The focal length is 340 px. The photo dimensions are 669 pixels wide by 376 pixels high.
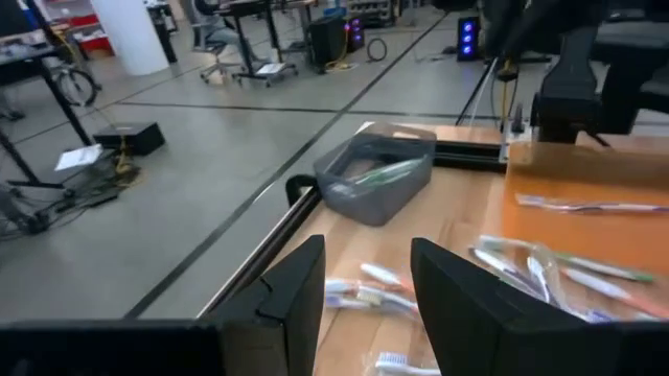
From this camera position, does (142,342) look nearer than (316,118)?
Yes

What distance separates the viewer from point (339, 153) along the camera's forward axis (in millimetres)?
644

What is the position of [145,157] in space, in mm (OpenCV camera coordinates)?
(-1714, -302, 3009)

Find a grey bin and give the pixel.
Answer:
[377,179]

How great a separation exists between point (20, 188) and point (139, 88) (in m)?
2.624

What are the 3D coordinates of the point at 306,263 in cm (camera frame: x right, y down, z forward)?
(-0.8, 1.8, 8.4)

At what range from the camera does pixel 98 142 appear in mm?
3105

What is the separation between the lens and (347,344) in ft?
1.223

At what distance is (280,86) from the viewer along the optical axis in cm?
422.1

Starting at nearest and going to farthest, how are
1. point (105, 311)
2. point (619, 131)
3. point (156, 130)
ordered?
point (619, 131) < point (105, 311) < point (156, 130)

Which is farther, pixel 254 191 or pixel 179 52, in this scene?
pixel 179 52

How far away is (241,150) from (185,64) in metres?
3.608

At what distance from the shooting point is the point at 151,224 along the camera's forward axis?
85.20 inches

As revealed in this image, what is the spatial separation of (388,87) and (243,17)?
6.259ft

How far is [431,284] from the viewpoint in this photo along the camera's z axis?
8.8cm

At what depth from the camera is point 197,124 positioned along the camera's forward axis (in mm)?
3503

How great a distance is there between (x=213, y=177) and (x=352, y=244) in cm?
227.6

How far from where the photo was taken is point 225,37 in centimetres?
445.8
